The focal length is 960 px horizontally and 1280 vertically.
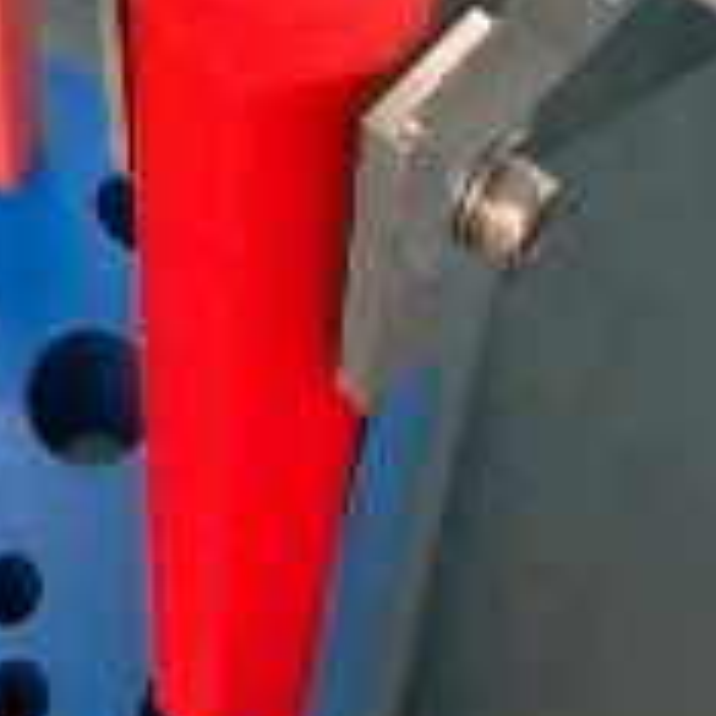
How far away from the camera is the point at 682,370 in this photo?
1.110 feet

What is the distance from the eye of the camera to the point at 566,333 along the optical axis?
15.22 inches

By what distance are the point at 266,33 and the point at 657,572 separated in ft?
0.725

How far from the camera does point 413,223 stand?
120 mm

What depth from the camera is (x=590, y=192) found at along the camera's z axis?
42.7 cm

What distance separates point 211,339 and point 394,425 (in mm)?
194

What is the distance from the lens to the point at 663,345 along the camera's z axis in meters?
0.349

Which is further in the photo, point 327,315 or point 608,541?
point 608,541

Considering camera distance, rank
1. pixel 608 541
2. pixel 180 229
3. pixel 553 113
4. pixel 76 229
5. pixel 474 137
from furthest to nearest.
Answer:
1. pixel 553 113
2. pixel 76 229
3. pixel 608 541
4. pixel 180 229
5. pixel 474 137

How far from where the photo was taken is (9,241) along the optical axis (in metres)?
0.332

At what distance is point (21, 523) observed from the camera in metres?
0.283

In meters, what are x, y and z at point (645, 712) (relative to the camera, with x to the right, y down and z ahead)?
(0.079, 0.075, 0.275)

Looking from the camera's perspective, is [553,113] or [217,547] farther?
[553,113]

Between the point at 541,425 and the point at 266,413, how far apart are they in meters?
0.231

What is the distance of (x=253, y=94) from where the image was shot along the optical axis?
11.4 cm

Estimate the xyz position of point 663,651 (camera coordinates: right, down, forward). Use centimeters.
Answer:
(8.6, 6.3, 28.3)

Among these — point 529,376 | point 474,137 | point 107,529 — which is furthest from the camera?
point 529,376

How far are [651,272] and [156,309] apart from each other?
264mm

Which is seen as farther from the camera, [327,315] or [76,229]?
[76,229]

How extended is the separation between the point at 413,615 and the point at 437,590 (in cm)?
1.1

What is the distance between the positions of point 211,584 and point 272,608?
1.6cm

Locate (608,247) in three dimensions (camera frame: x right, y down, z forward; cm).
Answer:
(9.8, -3.2, 39.8)

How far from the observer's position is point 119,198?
36.5 centimetres
